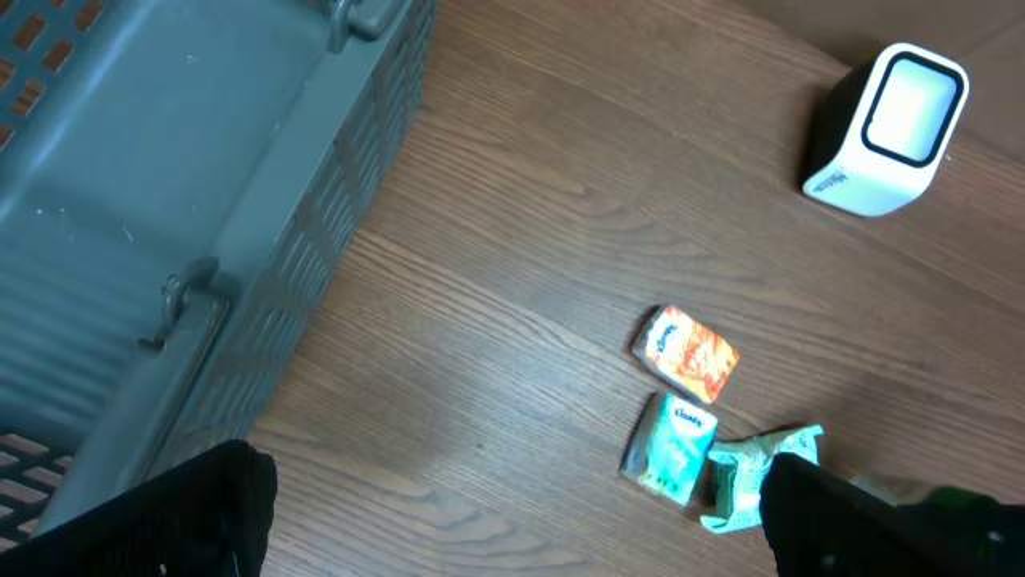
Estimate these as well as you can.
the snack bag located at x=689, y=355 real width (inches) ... 2.1
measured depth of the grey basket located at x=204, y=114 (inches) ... 15.5
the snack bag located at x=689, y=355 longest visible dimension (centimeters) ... 7.8
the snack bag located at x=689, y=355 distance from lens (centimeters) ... 42.2
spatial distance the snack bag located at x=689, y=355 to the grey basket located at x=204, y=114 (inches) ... 16.7
